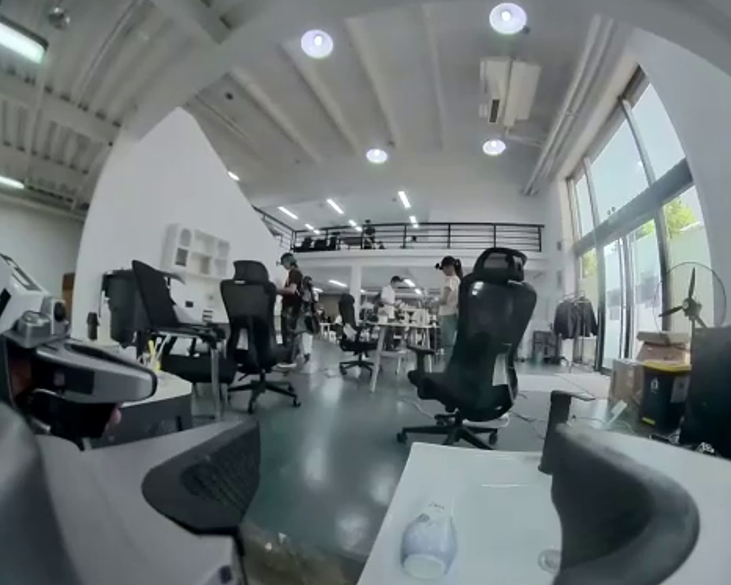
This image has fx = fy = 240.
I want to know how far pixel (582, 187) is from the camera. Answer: Its depth is about 396.6 centimeters.
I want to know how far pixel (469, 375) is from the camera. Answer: Its depth is about 104.9 centimeters.
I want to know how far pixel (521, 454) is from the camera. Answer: Its depth is about 42.0 centimeters.
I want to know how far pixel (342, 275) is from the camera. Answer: Its depth is about 759.9 centimeters.
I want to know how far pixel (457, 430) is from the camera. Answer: Its depth is about 120.5 centimeters.
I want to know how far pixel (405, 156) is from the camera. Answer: Its depth is about 683.8 centimeters.
